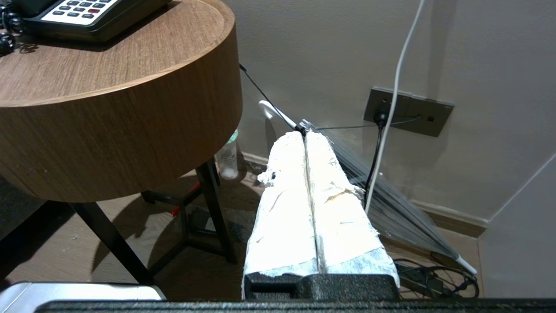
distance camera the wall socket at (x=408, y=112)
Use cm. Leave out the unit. 62.3
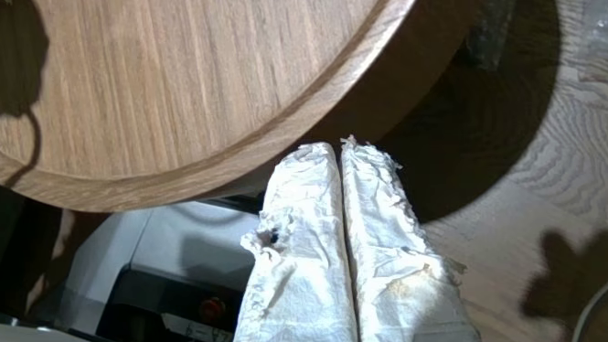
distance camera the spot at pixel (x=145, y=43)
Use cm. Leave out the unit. 31.1
